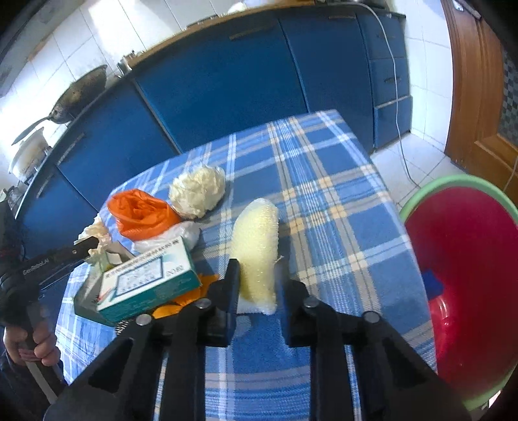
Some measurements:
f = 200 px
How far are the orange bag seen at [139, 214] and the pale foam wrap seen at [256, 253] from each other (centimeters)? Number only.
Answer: 14.2
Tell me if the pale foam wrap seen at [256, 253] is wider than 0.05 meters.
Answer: No.
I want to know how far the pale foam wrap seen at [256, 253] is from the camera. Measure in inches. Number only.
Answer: 5.0
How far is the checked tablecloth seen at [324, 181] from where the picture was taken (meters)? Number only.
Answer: 0.185
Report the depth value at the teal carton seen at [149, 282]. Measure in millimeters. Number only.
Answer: 121
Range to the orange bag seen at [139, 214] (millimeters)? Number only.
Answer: 187
